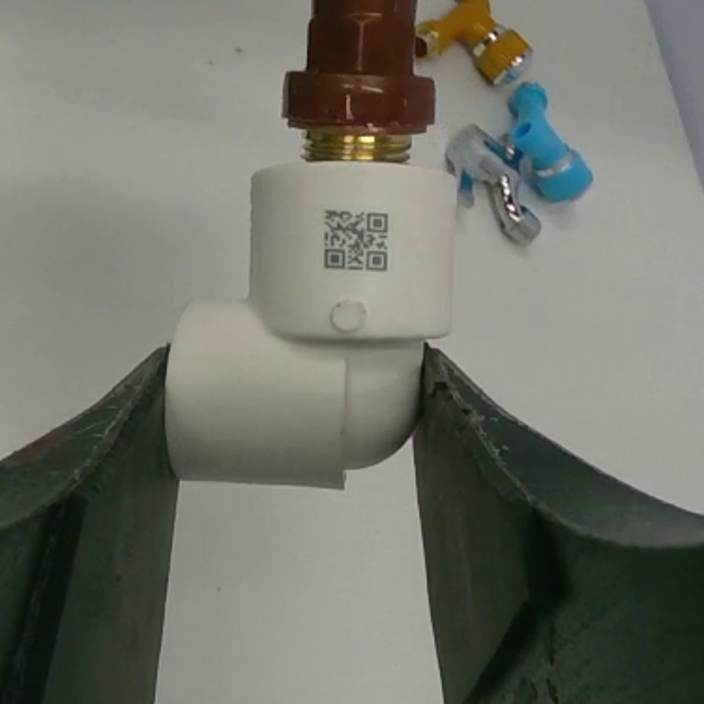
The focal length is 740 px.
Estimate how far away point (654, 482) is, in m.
0.517
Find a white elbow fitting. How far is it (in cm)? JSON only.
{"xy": [294, 381], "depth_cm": 12.0}
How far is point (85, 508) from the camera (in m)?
0.077
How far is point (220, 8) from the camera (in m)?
0.460
